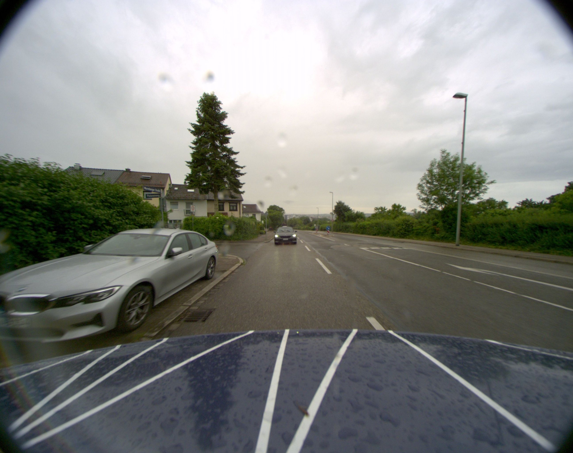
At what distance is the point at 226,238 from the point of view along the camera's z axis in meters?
18.7

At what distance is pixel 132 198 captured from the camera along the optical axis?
28.1 ft

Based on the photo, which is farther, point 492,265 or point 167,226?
point 167,226

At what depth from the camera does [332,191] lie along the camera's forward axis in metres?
51.3

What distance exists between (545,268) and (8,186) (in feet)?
58.4

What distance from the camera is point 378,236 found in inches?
1085

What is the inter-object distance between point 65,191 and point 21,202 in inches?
61.6

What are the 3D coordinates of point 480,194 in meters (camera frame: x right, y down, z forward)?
(14.37, -2.54, 15.03)

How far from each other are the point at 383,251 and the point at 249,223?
13.7 m

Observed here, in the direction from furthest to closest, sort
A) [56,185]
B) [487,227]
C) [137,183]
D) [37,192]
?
[137,183]
[487,227]
[56,185]
[37,192]

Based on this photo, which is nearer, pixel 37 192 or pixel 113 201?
pixel 37 192

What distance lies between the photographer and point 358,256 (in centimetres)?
1039

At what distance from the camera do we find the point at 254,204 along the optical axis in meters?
72.5

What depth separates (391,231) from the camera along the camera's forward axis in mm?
25732

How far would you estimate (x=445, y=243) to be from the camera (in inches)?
675

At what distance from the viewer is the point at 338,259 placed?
9.53 meters

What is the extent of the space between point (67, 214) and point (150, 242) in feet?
14.9

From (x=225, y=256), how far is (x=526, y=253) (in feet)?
54.1

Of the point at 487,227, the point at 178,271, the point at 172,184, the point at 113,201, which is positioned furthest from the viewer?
the point at 172,184

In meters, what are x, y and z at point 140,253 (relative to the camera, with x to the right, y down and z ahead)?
(-3.57, 0.61, 4.89)

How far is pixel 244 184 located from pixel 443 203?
2177 centimetres

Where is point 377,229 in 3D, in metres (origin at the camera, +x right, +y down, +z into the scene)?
(13.28, 0.12, 29.61)
